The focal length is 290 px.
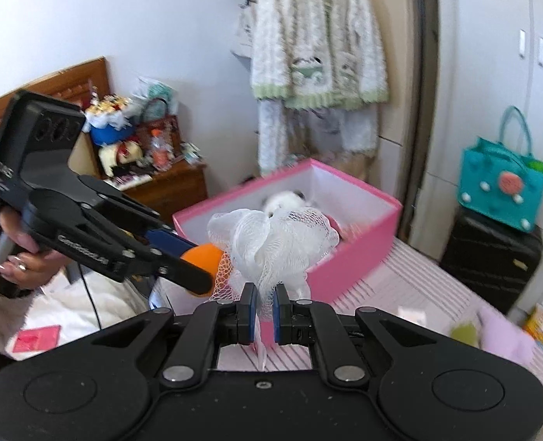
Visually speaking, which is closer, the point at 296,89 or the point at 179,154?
the point at 296,89

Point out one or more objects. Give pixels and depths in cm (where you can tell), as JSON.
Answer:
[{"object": "fleece jacket", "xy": [318, 33], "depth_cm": 86.2}, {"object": "wooden nightstand", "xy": [166, 185], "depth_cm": 115.1}, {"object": "pink box", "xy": [349, 263], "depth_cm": 37.6}, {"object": "white mesh bath pouf", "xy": [271, 243]}, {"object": "orange sponge", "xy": [203, 257], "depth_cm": 21.6}]

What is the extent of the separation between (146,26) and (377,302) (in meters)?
1.45

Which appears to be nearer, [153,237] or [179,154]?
[153,237]

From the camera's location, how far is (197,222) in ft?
1.44

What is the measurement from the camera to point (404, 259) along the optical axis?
0.47 meters

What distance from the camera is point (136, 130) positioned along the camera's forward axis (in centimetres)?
118.9

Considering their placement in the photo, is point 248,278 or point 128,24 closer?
point 248,278

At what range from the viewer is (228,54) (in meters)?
1.36

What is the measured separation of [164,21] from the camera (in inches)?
42.89

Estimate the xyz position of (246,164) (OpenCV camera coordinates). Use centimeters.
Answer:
(-15.2, -34.3, 174.9)

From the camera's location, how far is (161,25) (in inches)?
43.20

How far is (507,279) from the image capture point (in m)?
0.69

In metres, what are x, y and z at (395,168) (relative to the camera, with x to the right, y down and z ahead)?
(0.593, -0.248, 1.283)

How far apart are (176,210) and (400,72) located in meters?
1.15

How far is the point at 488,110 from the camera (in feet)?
2.39

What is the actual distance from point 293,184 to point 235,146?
1.20 m

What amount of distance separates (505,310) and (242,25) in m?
1.70
